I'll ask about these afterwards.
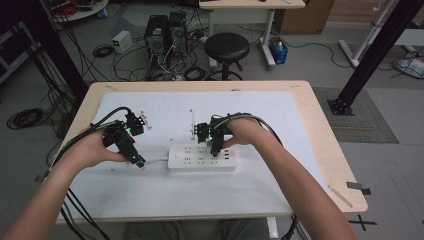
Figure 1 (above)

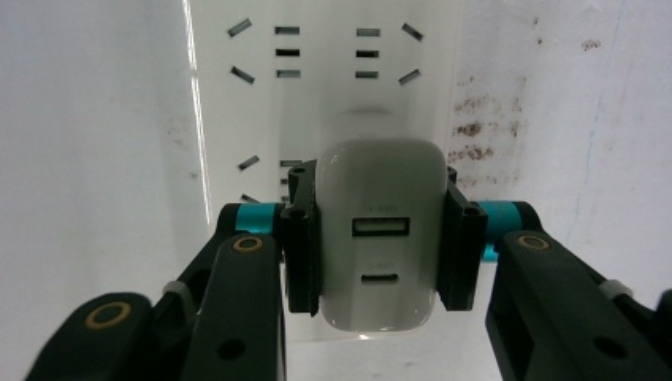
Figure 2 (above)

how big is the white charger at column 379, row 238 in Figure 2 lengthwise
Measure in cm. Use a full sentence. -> Measured end to end, the white charger at column 379, row 238 in Figure 2 is approximately 5.2 centimeters.
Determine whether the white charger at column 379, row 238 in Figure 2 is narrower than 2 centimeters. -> no
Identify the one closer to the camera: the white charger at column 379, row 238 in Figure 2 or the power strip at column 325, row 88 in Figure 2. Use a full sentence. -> From the camera's viewpoint, the closer of the white charger at column 379, row 238 in Figure 2 and the power strip at column 325, row 88 in Figure 2 is the white charger.
